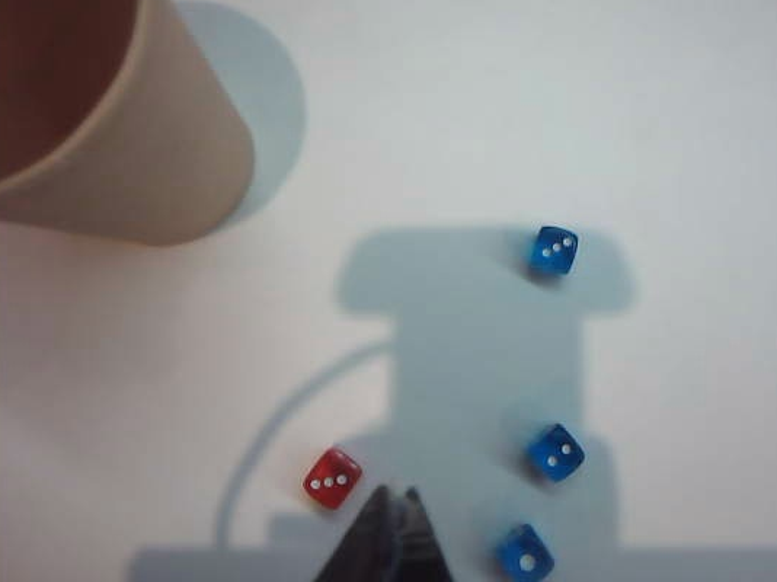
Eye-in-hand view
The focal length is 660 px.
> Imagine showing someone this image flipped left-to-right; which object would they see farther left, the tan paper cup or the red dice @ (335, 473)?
the red dice
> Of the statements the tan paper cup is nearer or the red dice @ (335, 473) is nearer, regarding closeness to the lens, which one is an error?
the red dice is nearer
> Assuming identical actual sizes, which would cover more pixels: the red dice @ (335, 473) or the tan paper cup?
the tan paper cup
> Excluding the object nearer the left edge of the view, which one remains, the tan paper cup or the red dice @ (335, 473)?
the red dice
